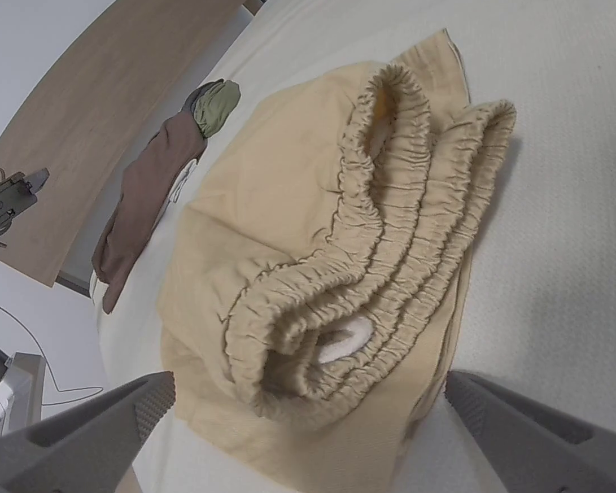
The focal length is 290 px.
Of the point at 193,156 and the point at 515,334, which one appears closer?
the point at 515,334

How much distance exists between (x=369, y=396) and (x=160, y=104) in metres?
1.150

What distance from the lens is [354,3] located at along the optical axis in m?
0.335

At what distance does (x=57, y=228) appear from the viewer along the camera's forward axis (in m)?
0.750

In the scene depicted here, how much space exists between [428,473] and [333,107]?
18.5 cm

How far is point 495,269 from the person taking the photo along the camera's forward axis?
9.8cm

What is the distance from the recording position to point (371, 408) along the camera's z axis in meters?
0.102

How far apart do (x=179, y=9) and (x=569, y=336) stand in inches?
55.48

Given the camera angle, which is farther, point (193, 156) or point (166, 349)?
point (193, 156)

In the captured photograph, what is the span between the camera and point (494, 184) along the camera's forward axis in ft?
0.368

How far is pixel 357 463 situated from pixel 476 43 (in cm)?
23.6

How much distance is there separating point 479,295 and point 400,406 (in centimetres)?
5.0

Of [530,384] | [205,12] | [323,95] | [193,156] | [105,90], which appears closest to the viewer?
[530,384]

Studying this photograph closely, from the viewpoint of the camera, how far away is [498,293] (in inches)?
3.70

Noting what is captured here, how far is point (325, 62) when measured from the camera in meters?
0.289

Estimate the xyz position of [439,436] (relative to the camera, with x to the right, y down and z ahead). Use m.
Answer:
(0.045, 0.066, 0.087)

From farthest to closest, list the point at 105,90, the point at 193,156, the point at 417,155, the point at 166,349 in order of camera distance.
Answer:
the point at 105,90 > the point at 193,156 > the point at 166,349 > the point at 417,155

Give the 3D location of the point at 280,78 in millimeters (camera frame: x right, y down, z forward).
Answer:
(-38, -235, 372)

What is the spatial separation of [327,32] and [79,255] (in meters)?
0.980

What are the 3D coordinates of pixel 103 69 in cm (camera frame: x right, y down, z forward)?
(-71.1, -60.1, 77.8)

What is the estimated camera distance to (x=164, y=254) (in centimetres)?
38.2

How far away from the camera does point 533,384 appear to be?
0.242ft

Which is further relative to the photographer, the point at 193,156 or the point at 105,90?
the point at 105,90
